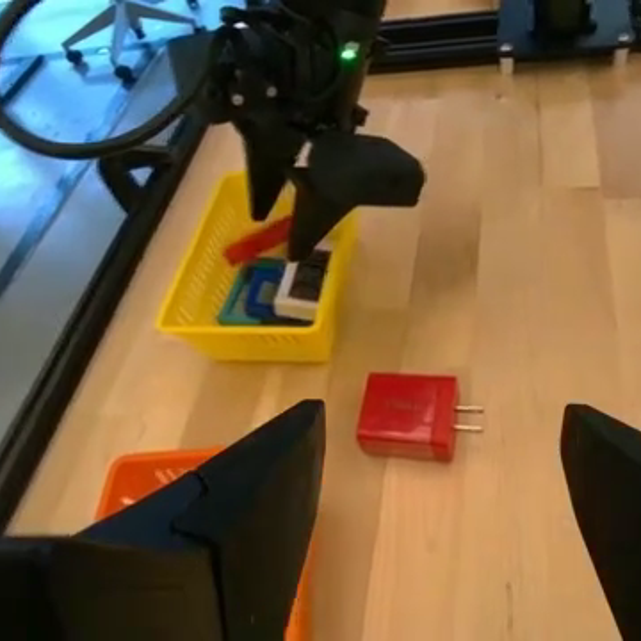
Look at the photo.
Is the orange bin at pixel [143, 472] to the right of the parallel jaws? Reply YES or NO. NO
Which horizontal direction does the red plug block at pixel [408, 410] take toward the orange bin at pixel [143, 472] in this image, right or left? left
